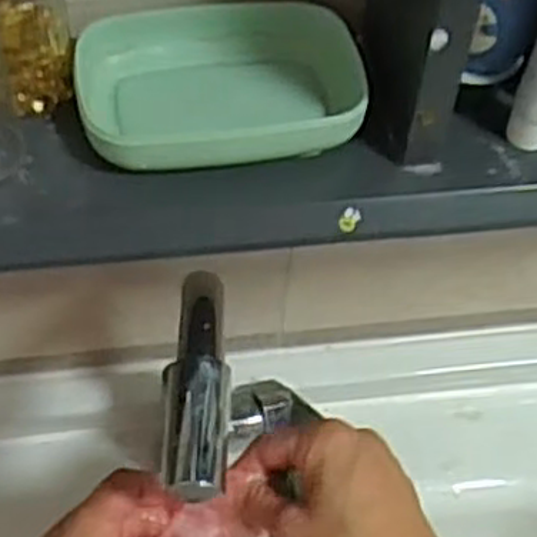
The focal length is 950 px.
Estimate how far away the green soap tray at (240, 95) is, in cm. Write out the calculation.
Edge pixels: (76, 101), (366, 72)
True size ~ 13.2 cm
Size in pixels = sqrt((366 - 76)**2 + (101 - 72)**2) = 291 px
Depth = focal length * true size / size in pixels = 950 * 13.2 / 291 = 43.1 cm
